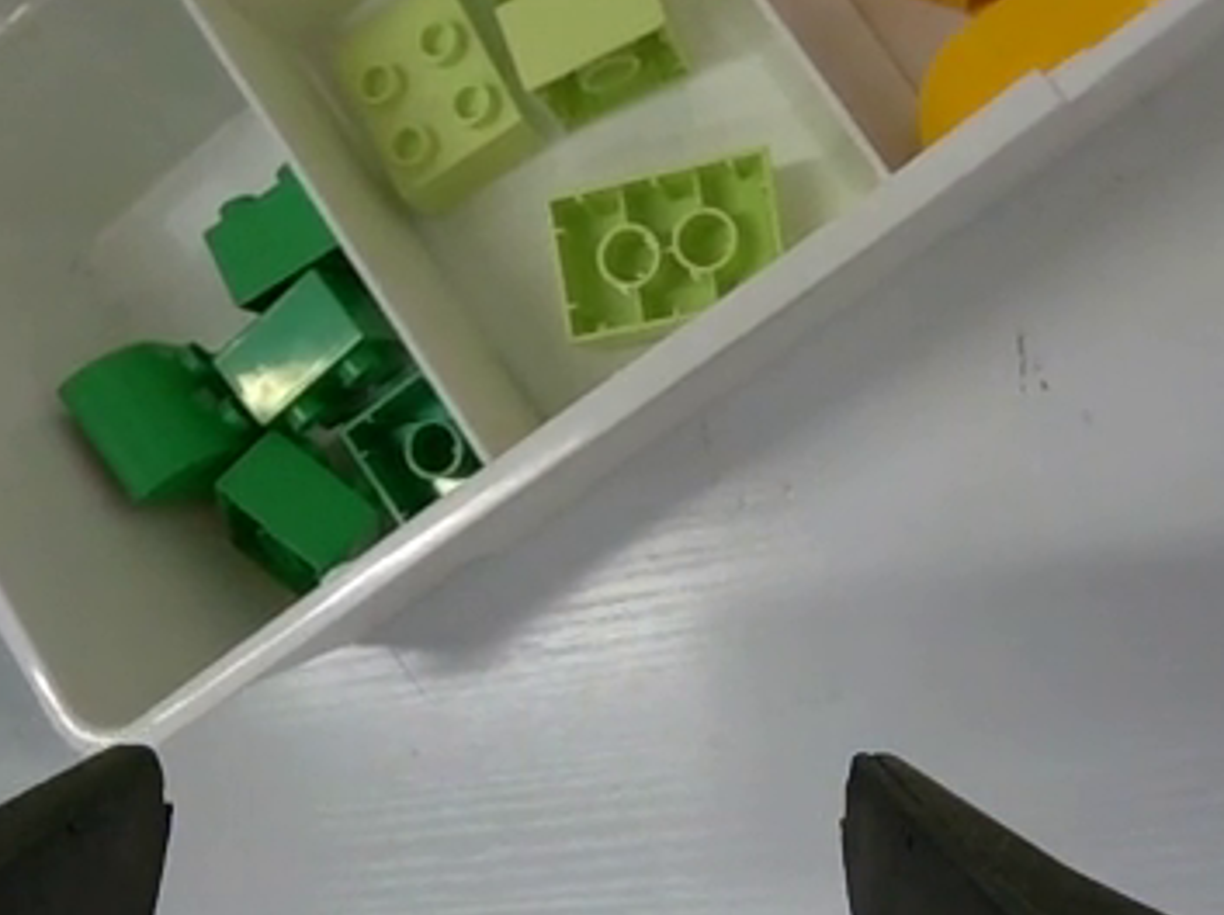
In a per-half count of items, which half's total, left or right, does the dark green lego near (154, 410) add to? left
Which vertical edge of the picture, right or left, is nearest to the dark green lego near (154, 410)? left
